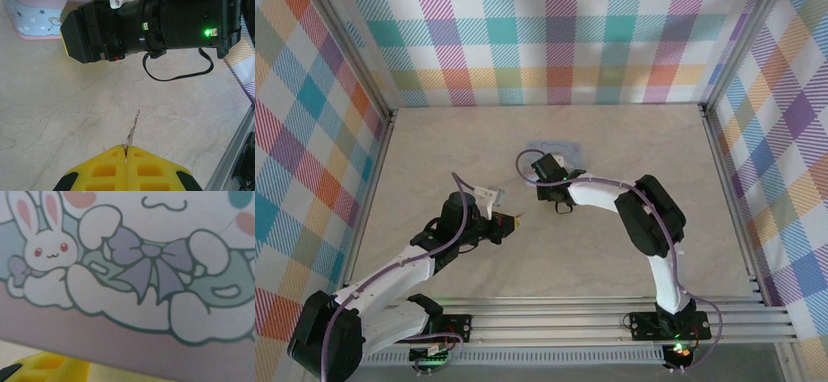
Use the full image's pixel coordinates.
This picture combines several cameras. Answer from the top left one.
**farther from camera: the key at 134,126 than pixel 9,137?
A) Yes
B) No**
A) Yes

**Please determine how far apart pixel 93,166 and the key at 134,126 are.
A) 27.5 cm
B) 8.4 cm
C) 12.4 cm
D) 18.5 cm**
D) 18.5 cm

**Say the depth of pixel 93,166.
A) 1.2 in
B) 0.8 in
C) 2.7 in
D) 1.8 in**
C) 2.7 in

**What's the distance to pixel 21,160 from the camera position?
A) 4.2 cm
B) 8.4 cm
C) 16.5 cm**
C) 16.5 cm

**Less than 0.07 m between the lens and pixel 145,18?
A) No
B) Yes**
A) No

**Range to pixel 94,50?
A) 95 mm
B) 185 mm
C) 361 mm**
B) 185 mm

